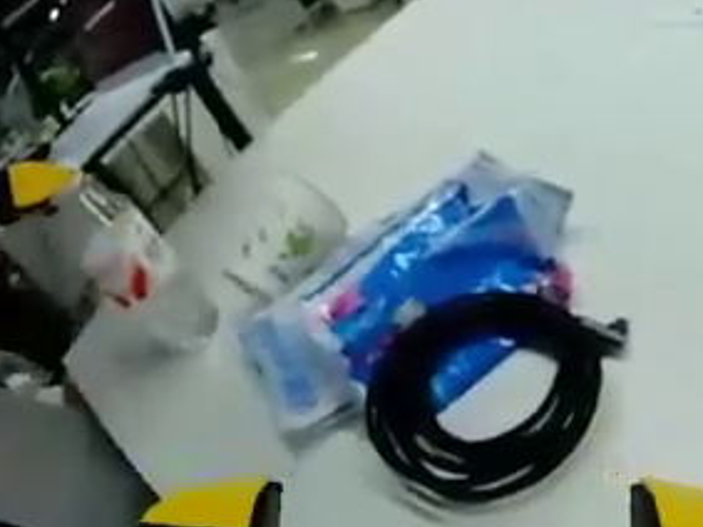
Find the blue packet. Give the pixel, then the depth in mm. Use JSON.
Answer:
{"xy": [423, 279], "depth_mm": 286}

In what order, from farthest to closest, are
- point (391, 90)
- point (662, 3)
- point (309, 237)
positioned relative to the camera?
point (391, 90), point (662, 3), point (309, 237)

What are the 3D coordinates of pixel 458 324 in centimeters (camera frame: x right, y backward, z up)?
(5.5, -26.7, -3.2)

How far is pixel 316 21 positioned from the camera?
14.443ft

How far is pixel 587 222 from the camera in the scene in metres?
0.297

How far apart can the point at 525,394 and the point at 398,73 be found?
476mm

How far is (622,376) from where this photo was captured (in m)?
0.220

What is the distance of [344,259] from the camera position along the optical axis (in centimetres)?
36.7

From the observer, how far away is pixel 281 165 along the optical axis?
22.82 inches

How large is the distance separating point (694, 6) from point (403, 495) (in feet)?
1.752

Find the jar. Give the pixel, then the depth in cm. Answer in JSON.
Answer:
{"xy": [137, 274], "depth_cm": 36.5}

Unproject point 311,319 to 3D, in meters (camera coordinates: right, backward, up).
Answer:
(-0.023, -0.296, -0.031)

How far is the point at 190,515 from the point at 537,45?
1.779 feet

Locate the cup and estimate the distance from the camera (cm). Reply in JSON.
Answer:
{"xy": [276, 237], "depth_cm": 36.4}

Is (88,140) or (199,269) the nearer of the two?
(199,269)

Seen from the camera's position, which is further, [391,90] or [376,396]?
[391,90]

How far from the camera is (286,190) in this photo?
36.8 cm

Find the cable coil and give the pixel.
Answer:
(485,391)

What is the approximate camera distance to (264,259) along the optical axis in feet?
1.191

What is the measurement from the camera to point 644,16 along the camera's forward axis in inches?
17.50

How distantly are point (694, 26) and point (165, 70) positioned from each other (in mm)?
588
